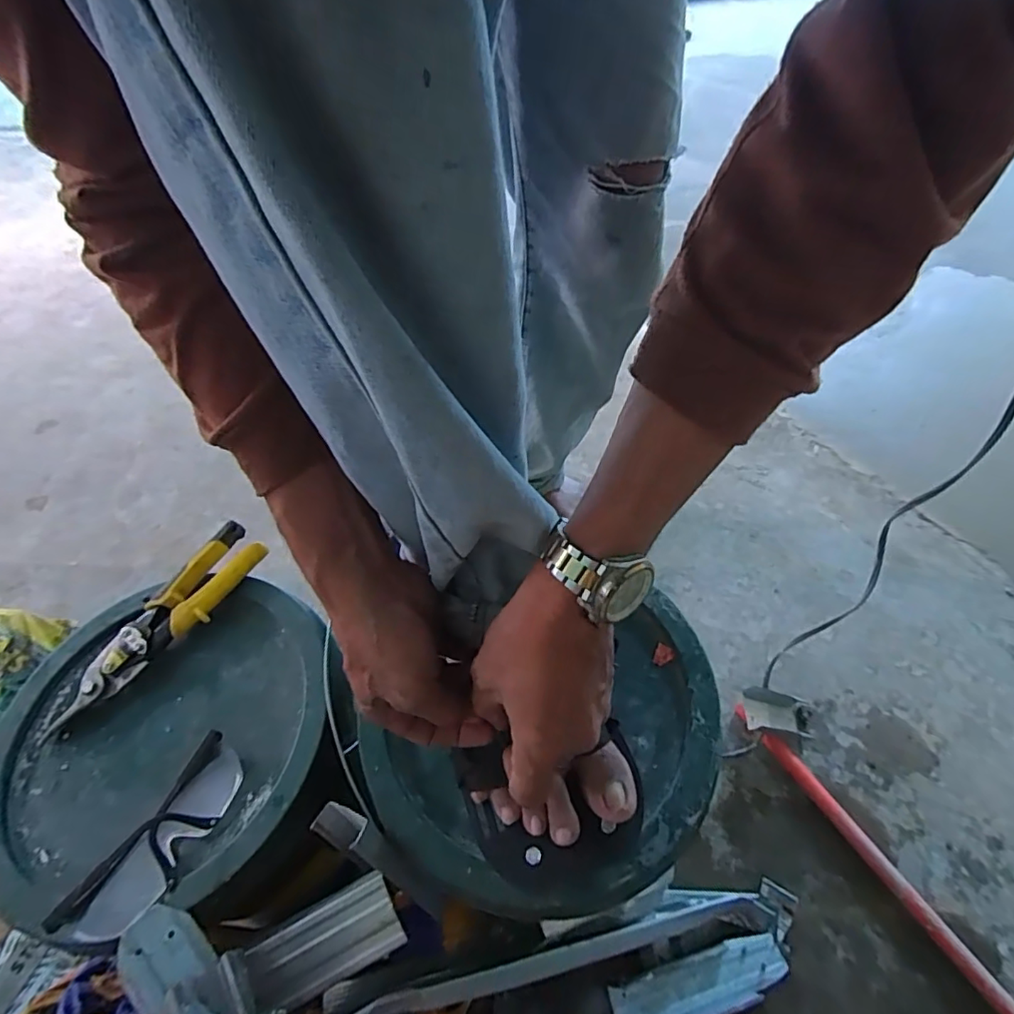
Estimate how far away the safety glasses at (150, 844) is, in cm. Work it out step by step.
Opposite edges: (237, 755), (72, 942)
Real size ≈ 19.2 cm
Size in pixels = √((237 - 72)² + (942 - 755)²) = 249 px
Focal length ≈ 560 px
Depth = focal length × real size / size in pixels = 560 × 19.2 / 249 = 43.2 cm
